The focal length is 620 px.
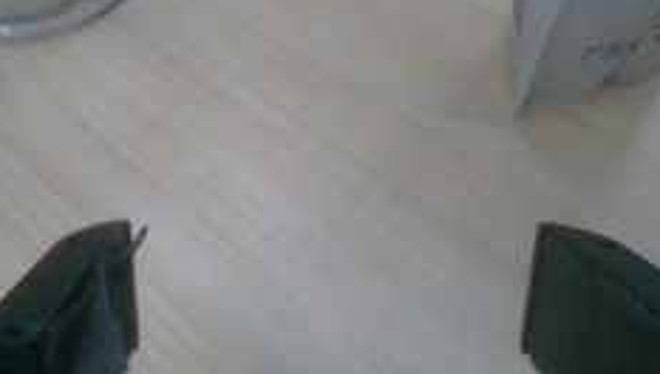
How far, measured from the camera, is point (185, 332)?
0.142 metres

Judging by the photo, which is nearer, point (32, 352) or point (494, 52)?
point (32, 352)

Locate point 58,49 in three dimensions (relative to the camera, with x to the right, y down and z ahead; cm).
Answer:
(-8.9, -4.5, 19.7)

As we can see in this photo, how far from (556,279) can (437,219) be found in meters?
0.071

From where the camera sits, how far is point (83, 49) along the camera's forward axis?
0.197 metres

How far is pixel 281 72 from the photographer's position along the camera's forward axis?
0.192m

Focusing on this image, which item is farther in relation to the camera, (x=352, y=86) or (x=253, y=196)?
(x=352, y=86)

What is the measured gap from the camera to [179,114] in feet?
0.594

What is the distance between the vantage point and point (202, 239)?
0.513 feet

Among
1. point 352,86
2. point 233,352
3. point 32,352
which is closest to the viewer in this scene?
point 32,352

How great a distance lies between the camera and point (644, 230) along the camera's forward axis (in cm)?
16.2

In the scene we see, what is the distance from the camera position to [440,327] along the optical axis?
0.144 meters

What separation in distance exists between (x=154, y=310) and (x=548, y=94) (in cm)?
12.6

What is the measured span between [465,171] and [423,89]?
3.2 centimetres

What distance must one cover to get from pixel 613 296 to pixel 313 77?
0.419 ft

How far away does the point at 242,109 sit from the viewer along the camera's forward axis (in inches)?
7.19

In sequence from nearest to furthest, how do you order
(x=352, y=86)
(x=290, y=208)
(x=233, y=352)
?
(x=233, y=352) < (x=290, y=208) < (x=352, y=86)

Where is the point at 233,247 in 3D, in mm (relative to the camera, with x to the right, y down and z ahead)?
(-25, 16, 155)

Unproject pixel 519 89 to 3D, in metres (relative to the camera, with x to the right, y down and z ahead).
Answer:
(0.051, -0.027, 0.175)

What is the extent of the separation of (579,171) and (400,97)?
0.053 metres

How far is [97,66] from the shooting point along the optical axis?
193 mm

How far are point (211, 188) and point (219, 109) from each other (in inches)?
1.14

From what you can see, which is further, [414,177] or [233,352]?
[414,177]
